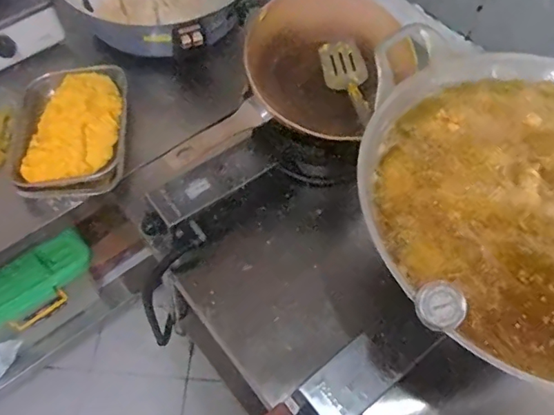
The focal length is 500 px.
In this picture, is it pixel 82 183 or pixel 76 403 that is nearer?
pixel 82 183

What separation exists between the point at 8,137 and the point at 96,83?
198 millimetres

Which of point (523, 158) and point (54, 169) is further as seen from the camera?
point (54, 169)

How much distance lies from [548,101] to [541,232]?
0.22 meters

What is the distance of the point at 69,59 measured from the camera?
111.6 centimetres

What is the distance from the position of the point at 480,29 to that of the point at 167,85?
687mm

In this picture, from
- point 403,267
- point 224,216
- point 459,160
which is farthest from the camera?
point 224,216

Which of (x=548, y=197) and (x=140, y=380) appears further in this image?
(x=140, y=380)

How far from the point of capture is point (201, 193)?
842 mm

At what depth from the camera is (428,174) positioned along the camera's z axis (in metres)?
0.68

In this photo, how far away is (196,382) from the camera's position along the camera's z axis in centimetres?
133.3

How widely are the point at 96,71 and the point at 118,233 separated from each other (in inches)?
19.13

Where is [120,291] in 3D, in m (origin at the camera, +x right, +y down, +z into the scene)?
(-0.449, 0.242, 1.423)

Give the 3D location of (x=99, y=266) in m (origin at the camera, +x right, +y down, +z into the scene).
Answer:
(-0.482, 0.160, 1.344)

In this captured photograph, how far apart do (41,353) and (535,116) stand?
128.6 cm

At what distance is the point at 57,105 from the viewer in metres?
0.96

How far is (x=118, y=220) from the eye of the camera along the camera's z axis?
50.88 inches

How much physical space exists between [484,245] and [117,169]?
2.064 ft

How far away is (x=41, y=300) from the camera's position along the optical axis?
3.917ft

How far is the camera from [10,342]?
1199 millimetres

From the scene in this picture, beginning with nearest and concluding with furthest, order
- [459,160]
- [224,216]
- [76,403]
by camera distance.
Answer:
1. [459,160]
2. [224,216]
3. [76,403]

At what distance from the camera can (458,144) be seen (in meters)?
0.69

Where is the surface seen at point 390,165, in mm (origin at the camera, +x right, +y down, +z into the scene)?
(153, -57, 672)
